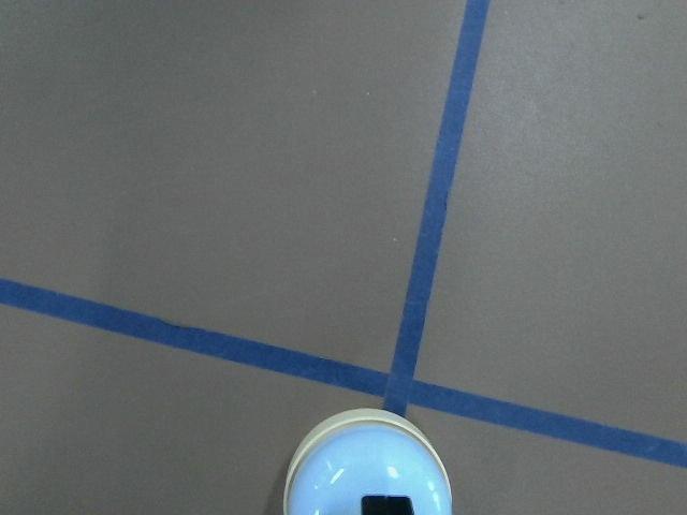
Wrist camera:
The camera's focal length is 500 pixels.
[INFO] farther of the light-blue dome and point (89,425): point (89,425)
